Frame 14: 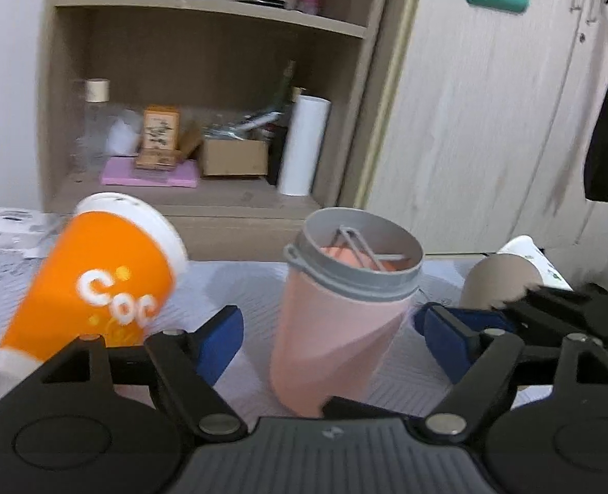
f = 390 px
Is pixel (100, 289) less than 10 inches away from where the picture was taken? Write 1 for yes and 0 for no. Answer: 1
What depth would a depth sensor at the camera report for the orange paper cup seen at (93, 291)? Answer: ~6.9 inches
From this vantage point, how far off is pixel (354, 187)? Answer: ~24.3 inches
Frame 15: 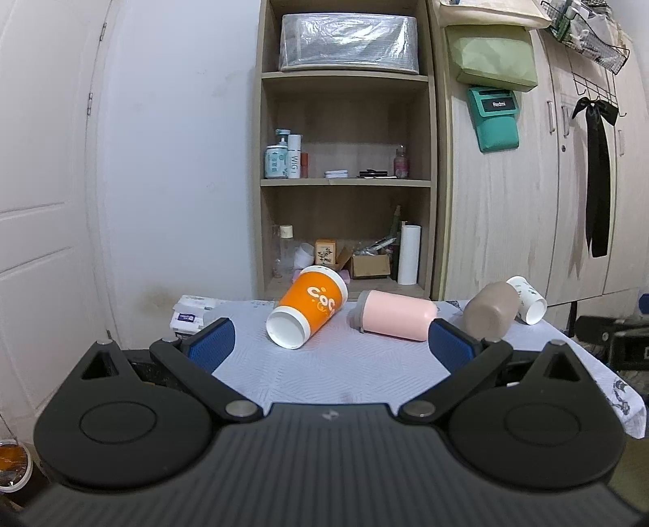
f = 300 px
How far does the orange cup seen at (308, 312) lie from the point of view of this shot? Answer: ~15.7 inches
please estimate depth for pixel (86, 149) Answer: ~37.7 inches
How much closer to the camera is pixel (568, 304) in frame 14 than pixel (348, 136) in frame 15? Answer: 33.8 inches
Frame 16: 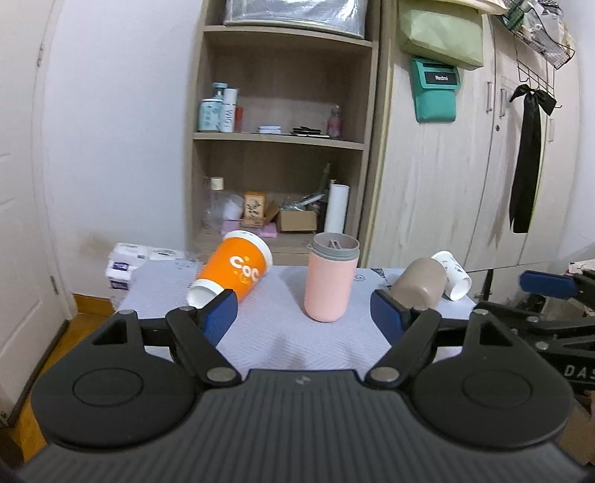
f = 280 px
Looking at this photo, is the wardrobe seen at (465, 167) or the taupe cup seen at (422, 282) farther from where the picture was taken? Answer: the wardrobe
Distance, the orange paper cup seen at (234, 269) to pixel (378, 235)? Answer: ~19.7 inches
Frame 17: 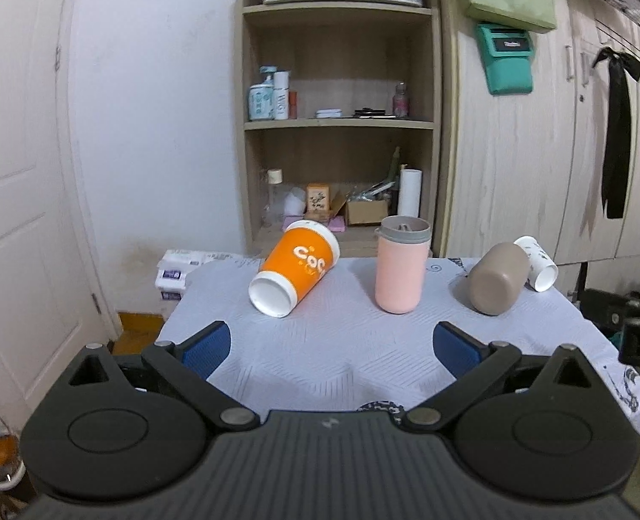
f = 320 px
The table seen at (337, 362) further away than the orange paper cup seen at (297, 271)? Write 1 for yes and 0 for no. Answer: 0
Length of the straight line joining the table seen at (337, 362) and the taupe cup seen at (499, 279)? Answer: ~8.7 inches
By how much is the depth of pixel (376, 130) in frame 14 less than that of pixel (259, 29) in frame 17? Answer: 6.7 inches
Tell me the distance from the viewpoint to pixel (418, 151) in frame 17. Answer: ~32.2 inches
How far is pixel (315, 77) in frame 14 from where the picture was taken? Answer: ~27.2 inches
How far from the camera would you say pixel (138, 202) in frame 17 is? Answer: ~44.5 inches
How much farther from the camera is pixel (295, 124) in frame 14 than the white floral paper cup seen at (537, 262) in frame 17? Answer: 8.7 inches
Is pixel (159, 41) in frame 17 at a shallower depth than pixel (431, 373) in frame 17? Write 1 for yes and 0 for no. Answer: 0
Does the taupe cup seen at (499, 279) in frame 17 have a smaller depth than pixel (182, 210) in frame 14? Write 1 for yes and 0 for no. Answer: 1
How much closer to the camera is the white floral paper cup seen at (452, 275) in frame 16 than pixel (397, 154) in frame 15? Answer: 22.8 inches
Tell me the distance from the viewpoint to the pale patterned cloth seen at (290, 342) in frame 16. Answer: ~13.0 inches
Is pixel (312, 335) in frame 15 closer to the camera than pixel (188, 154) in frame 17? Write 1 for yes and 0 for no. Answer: 1
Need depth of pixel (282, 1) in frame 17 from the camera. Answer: ~21.9 inches
